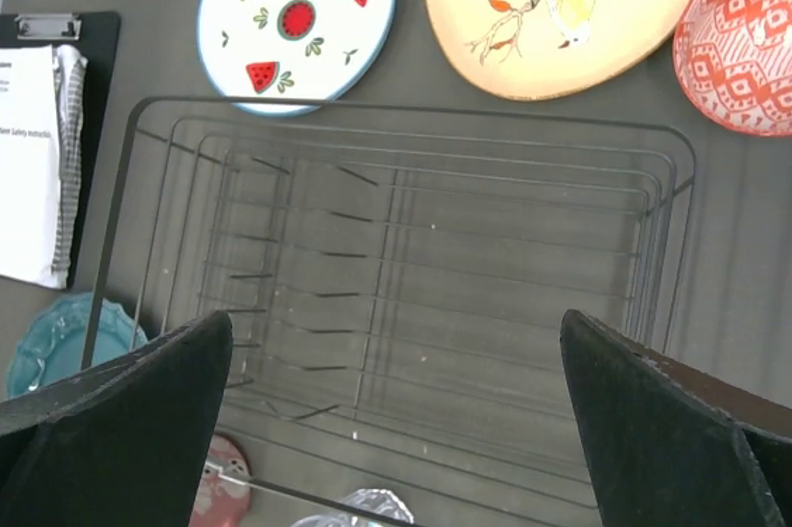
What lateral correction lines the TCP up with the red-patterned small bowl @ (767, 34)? It's 25 cm right.
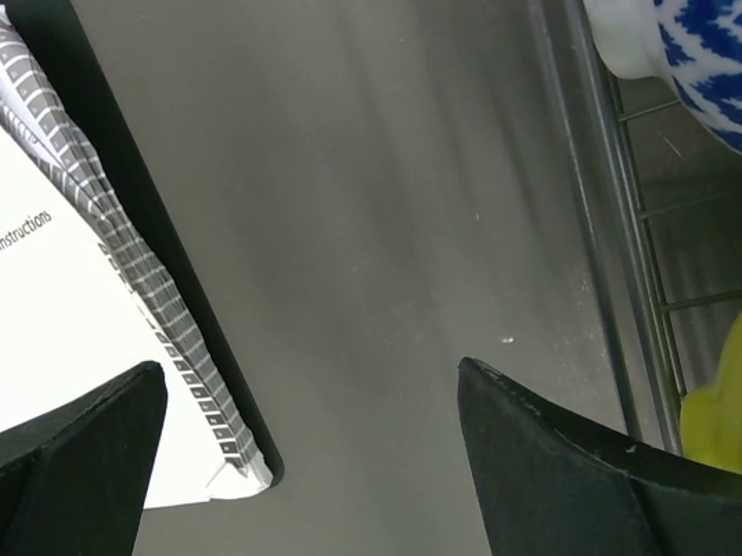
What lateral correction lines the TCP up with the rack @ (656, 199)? It's 11 cm right.
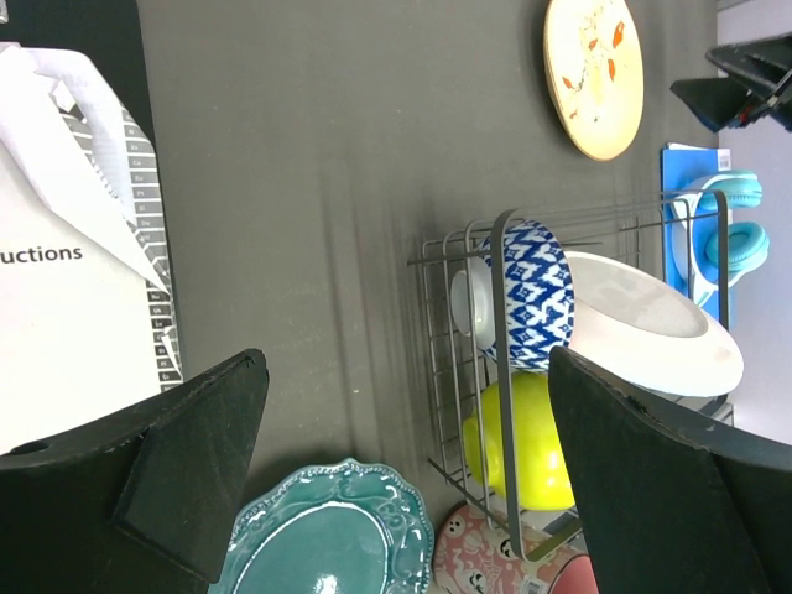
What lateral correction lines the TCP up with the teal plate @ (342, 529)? It's 5 cm left.
